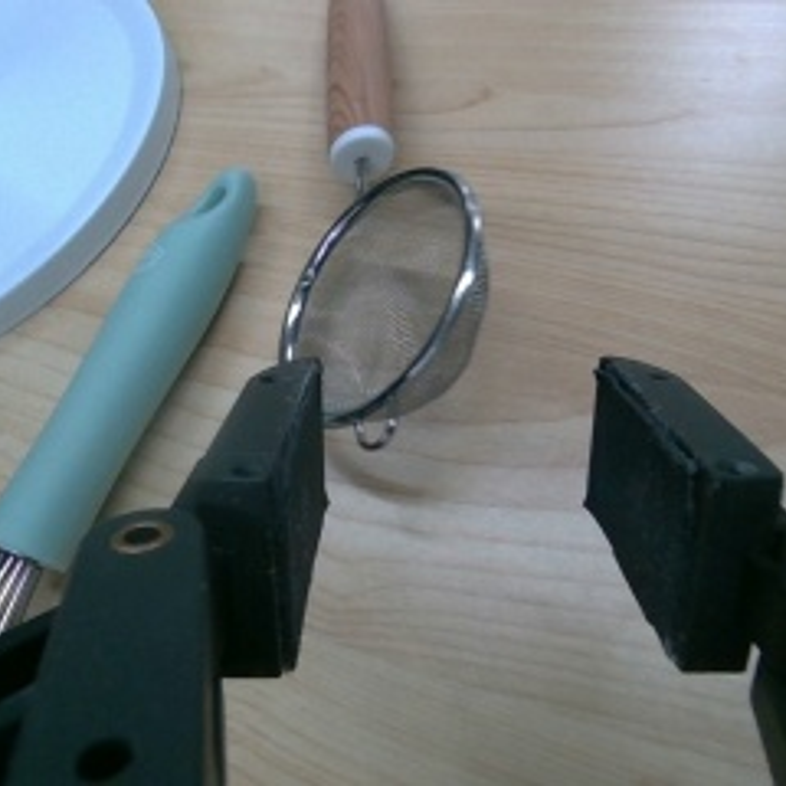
What's the distance to the teal handle at x=54, y=496 from the camera position? Answer in a sentence.
Along the camera's viewing axis, the teal handle at x=54, y=496 is 0.17 meters out.
will need to grip the teal handle at x=54, y=496, how wide is it
Answer in a sentence.
The estimated width of the teal handle at x=54, y=496 is 0.02 meters.
I'd like the real length of the teal handle at x=54, y=496, please. Answer in a sentence.
At its longest, the teal handle at x=54, y=496 measures roughly 0.12 meters.
Let me know the depth of the sieve at x=388, y=302. Answer in a sentence.
The sieve at x=388, y=302 has a depth from the camera of 0.20 meters.
